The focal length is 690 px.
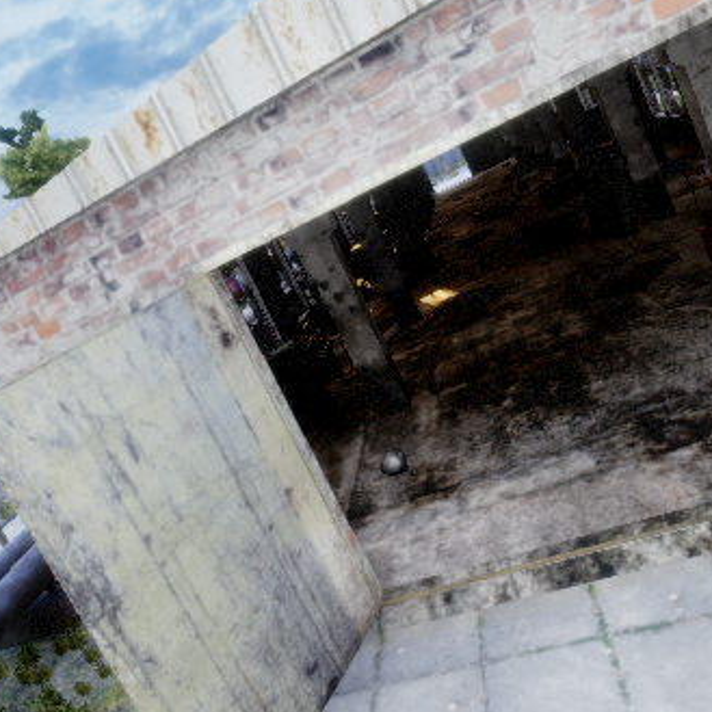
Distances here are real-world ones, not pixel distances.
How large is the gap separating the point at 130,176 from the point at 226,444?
2527 mm

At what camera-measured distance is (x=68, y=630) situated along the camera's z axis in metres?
9.86

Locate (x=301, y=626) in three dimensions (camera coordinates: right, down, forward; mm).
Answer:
(-521, 2421, 6165)

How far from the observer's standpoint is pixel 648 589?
20.5ft

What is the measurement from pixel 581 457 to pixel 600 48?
461 centimetres

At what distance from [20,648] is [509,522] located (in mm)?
7765

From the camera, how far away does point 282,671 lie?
5.83 meters

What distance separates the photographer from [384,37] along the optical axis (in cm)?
565

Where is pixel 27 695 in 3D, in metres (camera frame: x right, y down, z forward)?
(-4.44, 4.58, 8.66)

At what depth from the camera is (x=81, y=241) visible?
6.42 m

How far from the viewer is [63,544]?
4442mm

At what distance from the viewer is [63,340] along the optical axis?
6764mm

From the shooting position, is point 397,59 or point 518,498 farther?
point 518,498

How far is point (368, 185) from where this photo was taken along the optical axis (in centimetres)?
599

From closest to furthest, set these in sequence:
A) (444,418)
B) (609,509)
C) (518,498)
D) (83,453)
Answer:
(83,453) < (609,509) < (518,498) < (444,418)

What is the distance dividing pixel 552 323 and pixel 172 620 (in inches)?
396

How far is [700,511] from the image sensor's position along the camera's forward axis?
6776 millimetres

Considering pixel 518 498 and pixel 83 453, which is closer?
pixel 83 453

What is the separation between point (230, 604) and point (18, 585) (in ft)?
18.1

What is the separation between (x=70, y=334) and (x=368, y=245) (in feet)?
38.2

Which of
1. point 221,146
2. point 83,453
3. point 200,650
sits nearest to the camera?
point 83,453

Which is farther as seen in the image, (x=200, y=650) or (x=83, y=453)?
(x=200, y=650)

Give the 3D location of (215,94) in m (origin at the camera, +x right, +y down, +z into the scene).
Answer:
(-1.20, -2.17, 5.66)
